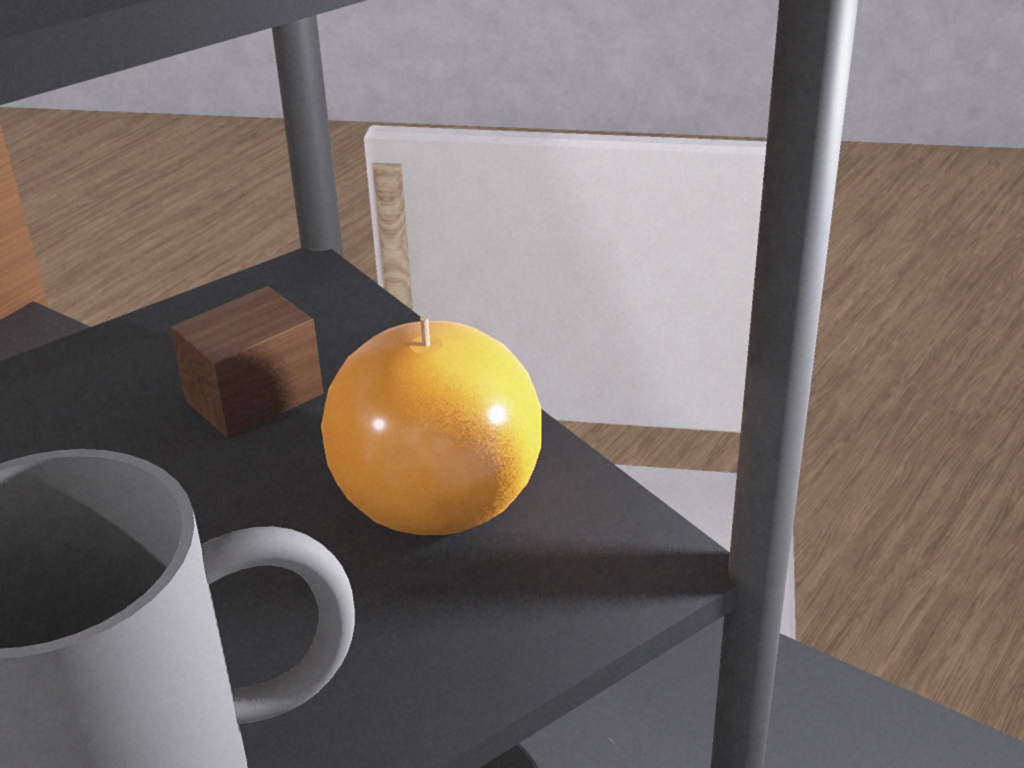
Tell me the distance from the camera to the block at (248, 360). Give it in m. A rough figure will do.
About 0.51 m
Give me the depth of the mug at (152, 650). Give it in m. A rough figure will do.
About 0.33 m
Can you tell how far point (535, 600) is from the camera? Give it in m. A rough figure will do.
About 0.45 m
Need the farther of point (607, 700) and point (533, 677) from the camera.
Point (607, 700)
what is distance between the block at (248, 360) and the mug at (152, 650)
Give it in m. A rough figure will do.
About 0.20 m
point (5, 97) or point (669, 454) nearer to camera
Point (5, 97)
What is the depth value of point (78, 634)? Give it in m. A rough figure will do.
About 0.31 m
